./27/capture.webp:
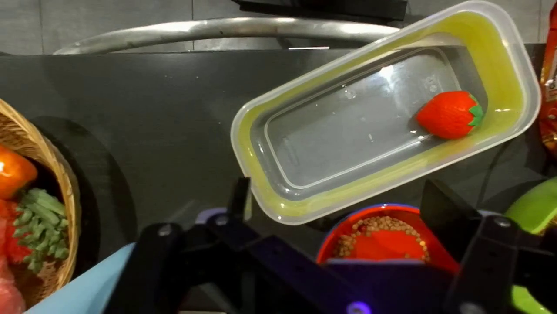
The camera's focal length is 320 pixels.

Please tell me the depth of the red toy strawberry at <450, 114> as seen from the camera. Maybe 10.7 inches.
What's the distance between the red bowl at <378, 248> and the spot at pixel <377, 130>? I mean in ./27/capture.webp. They're about 4.7 inches apart.
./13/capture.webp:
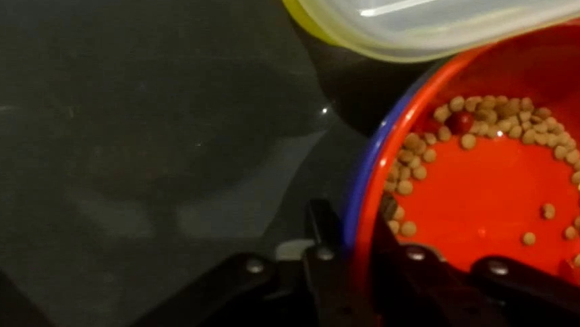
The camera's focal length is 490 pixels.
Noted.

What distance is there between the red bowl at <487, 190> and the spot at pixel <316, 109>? Around 2.8 inches, point to point.
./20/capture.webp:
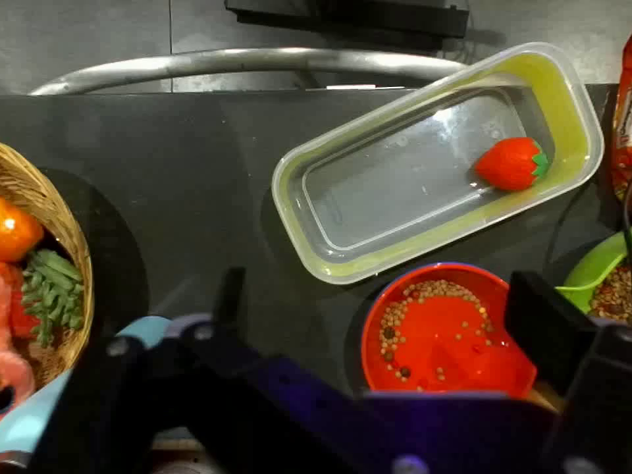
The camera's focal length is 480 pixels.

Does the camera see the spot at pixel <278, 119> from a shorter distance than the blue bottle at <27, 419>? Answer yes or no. no
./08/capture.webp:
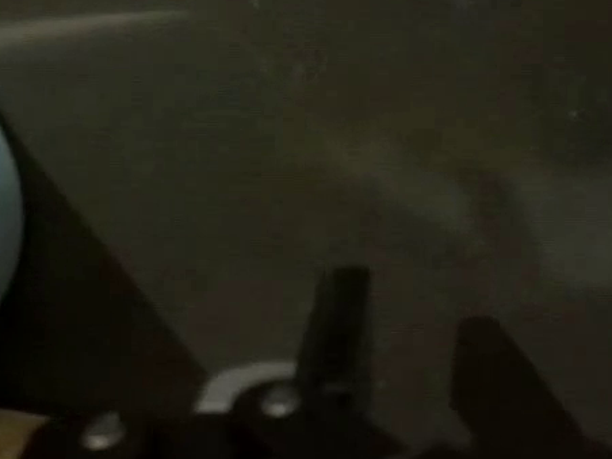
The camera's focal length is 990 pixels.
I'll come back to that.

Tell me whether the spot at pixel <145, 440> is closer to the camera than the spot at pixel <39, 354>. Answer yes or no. yes
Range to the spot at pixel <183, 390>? Close to 8.7 inches.
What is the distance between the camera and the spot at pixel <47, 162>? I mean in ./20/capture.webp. That's 16.8 inches.
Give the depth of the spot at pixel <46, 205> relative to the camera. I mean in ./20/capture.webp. Around 15.6 inches.
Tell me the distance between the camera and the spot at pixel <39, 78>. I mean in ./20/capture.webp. It's 48.7 inches away.
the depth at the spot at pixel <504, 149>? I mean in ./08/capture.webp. 7.5 inches or so.
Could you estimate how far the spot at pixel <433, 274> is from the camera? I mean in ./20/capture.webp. The depth is 16.1 inches.
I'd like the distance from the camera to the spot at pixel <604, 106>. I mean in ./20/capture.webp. It's about 16.8 inches away.
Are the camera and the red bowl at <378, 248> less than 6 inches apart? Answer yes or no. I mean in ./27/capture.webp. no
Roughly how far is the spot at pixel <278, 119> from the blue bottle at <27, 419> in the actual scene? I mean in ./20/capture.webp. Around 11.5 inches, point to point.
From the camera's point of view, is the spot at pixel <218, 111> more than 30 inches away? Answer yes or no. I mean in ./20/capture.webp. no
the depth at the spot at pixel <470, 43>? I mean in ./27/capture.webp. Depth: 11.4 inches.
